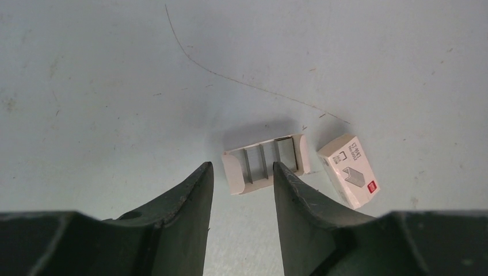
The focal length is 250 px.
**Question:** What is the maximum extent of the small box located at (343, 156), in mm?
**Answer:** 57 millimeters

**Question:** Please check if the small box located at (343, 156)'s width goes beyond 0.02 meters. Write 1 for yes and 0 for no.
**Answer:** 1

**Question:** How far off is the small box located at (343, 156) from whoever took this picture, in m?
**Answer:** 0.189 meters

